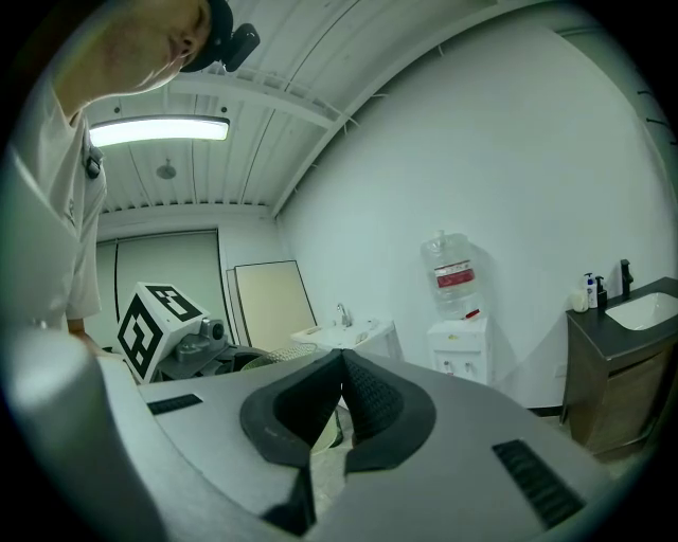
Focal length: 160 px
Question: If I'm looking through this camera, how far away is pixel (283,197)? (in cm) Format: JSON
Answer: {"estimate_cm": 223.6}

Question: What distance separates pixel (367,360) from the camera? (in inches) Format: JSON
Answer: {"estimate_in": 3.8}

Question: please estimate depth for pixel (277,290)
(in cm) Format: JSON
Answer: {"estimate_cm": 207.1}

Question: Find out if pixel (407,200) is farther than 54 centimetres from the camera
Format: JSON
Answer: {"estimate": true}

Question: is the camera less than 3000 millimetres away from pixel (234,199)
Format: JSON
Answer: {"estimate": true}

